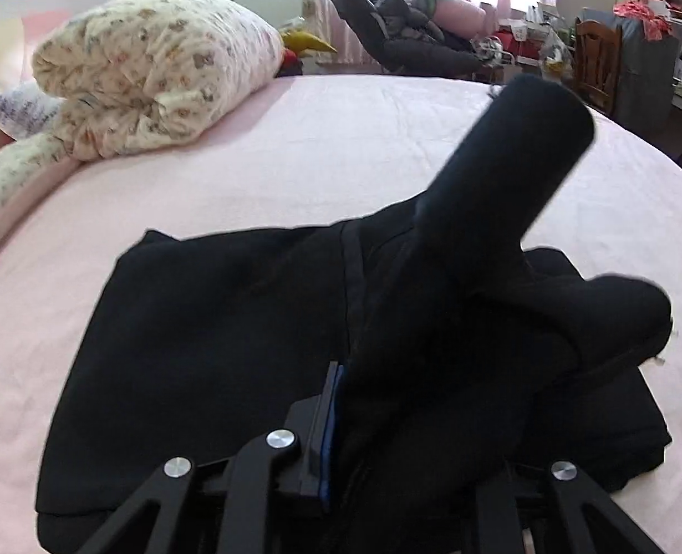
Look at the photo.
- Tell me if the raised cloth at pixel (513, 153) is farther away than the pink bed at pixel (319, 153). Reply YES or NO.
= NO
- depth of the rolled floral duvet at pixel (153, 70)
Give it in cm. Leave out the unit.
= 46.1
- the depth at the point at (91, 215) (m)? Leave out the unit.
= 0.388
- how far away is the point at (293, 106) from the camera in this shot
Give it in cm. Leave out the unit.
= 70.1
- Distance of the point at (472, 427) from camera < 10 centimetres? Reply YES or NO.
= YES
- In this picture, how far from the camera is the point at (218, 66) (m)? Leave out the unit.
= 0.494
